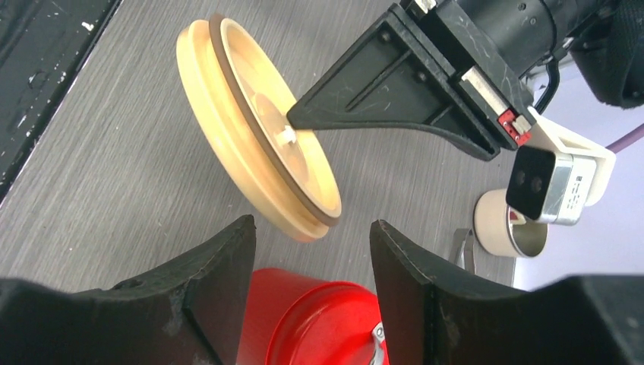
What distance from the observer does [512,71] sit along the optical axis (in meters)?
0.162

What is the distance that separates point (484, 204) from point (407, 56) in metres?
0.444

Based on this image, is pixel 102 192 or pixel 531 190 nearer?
pixel 531 190

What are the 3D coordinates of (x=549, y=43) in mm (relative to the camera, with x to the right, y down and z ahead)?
(126, -77, 176)

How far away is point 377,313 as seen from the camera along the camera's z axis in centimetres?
23.9

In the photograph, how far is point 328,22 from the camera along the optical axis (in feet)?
1.487

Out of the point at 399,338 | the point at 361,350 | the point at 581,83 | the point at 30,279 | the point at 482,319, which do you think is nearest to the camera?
the point at 482,319

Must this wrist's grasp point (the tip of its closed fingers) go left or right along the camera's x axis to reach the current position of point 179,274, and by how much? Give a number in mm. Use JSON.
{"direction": "left", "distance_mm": 32}

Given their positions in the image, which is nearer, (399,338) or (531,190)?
(399,338)

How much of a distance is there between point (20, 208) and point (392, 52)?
0.314m

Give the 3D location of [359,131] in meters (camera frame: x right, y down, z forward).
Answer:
(0.058, -0.077, 0.458)

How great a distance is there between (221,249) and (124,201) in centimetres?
25.5

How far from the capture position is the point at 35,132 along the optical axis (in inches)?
11.01

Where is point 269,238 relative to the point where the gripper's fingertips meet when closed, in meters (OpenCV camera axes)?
(-0.052, 0.041, 0.225)

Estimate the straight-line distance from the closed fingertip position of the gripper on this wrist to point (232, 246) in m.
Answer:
0.048

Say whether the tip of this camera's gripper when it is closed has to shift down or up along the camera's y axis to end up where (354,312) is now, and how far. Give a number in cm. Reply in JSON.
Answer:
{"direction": "down", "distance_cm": 7.0}

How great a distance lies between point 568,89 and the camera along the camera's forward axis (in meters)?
0.678

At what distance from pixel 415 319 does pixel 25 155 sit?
1.112ft

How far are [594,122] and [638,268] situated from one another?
27.5 centimetres

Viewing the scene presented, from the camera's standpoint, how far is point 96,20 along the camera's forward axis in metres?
0.312

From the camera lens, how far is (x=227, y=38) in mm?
146

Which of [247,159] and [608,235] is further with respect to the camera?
[608,235]

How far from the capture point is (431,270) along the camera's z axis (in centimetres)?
8.6

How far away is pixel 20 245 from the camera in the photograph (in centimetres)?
26.6

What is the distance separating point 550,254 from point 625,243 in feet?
0.343

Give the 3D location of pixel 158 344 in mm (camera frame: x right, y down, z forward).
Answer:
(-29, 29, 60)

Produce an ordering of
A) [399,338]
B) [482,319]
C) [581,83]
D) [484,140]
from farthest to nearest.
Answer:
[581,83] > [484,140] > [399,338] > [482,319]
